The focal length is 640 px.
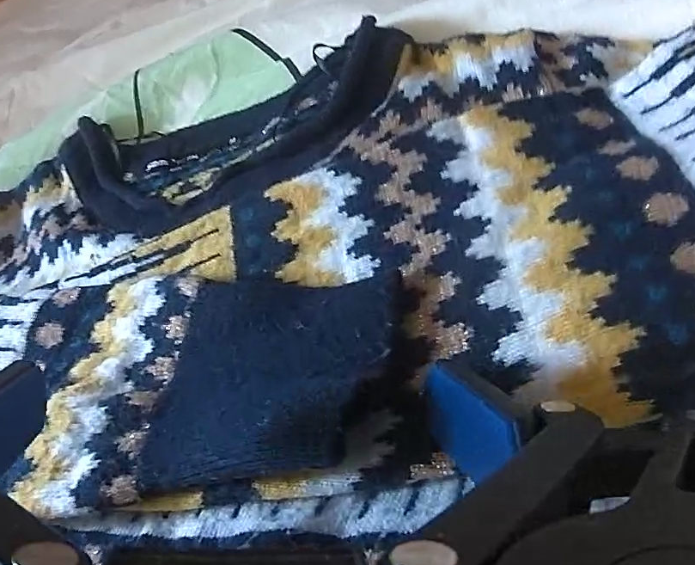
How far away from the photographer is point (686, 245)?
144 mm

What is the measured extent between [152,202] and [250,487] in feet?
0.51

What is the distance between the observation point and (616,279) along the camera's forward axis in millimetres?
146

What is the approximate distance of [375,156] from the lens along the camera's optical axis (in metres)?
0.21

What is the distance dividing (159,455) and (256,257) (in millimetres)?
76

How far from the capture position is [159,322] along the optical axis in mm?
196

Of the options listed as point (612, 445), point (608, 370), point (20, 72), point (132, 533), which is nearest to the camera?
point (612, 445)

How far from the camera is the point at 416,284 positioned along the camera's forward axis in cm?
17.5

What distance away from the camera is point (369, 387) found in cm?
15.3

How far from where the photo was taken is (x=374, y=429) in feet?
0.48

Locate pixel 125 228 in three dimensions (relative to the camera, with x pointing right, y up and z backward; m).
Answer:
(-0.095, 0.023, -0.263)

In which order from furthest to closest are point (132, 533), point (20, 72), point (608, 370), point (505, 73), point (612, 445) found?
point (20, 72), point (505, 73), point (132, 533), point (608, 370), point (612, 445)

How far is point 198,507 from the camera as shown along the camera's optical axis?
0.500 feet

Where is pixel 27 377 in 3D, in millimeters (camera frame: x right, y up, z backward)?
(-60, -19, -110)

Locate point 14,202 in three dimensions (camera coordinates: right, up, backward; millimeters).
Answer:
(-185, 43, -322)

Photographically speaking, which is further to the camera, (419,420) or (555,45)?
(555,45)

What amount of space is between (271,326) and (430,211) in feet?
0.19

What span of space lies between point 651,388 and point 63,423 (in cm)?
15.8

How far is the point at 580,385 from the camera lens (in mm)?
134

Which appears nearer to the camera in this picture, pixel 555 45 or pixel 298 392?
pixel 298 392

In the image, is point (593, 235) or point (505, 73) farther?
point (505, 73)

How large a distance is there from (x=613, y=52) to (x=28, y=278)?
26.9cm

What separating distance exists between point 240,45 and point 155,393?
21.4 centimetres
